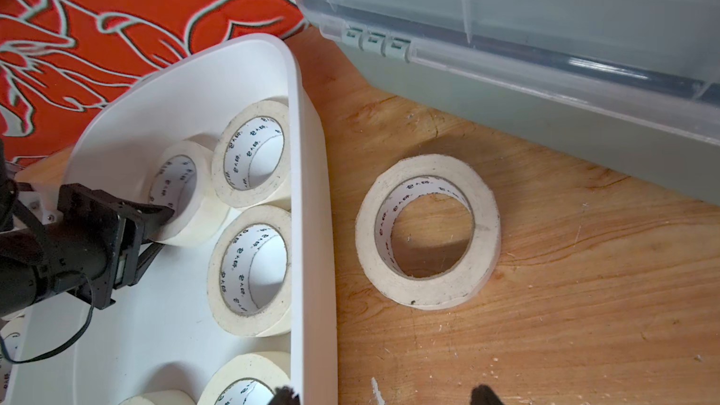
(1) To switch this shot from landscape to portrait, suppose you rotate it a quarter turn to the left, counterclockwise. Would the held roll seen at (178, 192) then sit below or above the loose roll seen at (426, 231)?
Solution: below
(2) Cutting the photo along a vertical line between the loose roll seen at (426, 231) and the held roll seen at (178, 192), which half, left or right, would the held roll seen at (178, 192) end up in?
Solution: left
